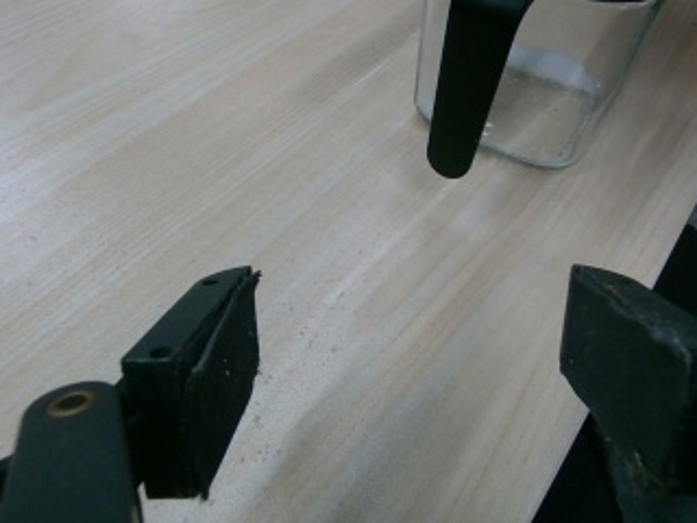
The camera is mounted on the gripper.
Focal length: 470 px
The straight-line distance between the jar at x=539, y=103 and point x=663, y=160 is 7.1 cm.
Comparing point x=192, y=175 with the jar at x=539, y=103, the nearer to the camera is the jar at x=539, y=103.
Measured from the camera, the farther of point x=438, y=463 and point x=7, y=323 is point x=7, y=323.
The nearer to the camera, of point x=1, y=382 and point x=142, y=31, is point x=1, y=382.
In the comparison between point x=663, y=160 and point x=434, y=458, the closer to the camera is point x=434, y=458.
